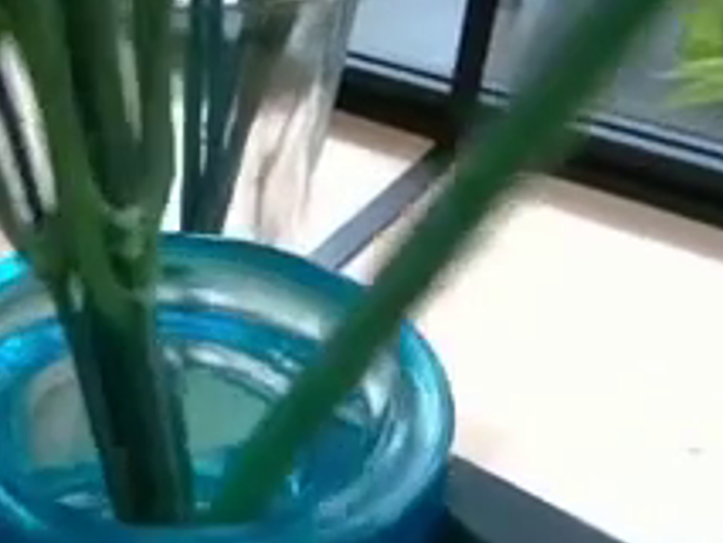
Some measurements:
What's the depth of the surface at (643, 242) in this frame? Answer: ~38.7 centimeters
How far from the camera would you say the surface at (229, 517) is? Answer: ~8.5 centimeters
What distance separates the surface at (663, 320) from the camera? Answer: ~34.9 centimeters
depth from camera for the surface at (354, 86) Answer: ~44.2 centimeters
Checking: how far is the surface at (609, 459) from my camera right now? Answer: ~29.3 centimeters
